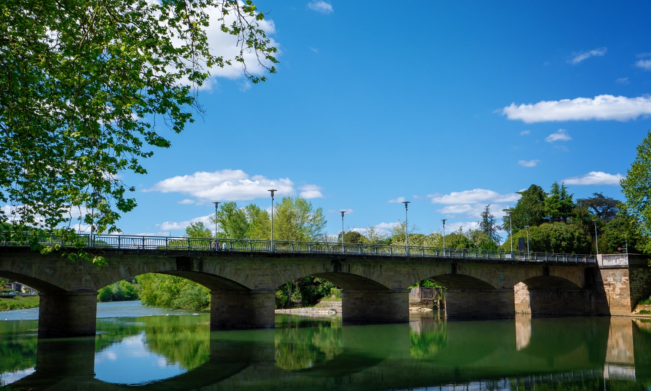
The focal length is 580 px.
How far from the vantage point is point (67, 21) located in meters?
10.2

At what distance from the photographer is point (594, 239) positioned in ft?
196

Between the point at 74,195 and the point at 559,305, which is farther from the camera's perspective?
the point at 559,305

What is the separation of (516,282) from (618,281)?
891 cm

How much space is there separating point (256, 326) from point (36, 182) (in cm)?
2318

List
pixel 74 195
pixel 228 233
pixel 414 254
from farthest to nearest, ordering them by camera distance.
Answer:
pixel 228 233, pixel 414 254, pixel 74 195

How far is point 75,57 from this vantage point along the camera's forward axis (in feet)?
30.9

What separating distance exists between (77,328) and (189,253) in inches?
247

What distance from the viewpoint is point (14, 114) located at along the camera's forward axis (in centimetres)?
1109

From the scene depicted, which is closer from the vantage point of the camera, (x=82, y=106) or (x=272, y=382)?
(x=82, y=106)

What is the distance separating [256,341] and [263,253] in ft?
18.5

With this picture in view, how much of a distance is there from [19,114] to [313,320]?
37.2 m

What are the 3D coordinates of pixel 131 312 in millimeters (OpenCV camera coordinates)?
(-19134, 11590, 57657)

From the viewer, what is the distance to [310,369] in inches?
757

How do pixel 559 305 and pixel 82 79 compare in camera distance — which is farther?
pixel 559 305

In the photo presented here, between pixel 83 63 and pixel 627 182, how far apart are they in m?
43.7

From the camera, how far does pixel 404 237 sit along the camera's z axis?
66967 mm

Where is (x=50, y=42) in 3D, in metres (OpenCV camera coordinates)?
(-5.33, -2.96, 11.34)

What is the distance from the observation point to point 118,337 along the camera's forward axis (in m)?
30.5

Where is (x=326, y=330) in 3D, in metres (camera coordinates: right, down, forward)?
(0.05, 8.40, 36.16)

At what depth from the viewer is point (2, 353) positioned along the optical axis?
22796mm

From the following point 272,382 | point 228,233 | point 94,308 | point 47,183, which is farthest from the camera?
point 228,233

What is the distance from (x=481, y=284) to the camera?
44533mm
